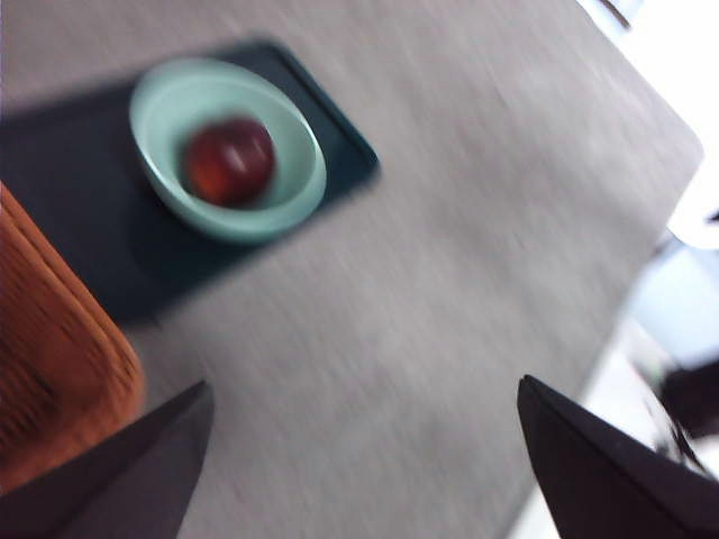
how much left or right till im lined up with the bowl at <170, 107>
[centimeters] 13.6 to the left
Left or right: where is the plum at <229, 163> relative to the jaws? left
How much farther forward along the gripper's pointing direction is the bowl at <170, 107> than the fingertips in centimeters? Leave out the unit. 26.3
vertical offset of the bowl at <170, 107> from the tool axis in the end effector's frame in centimeters? 5.3 up
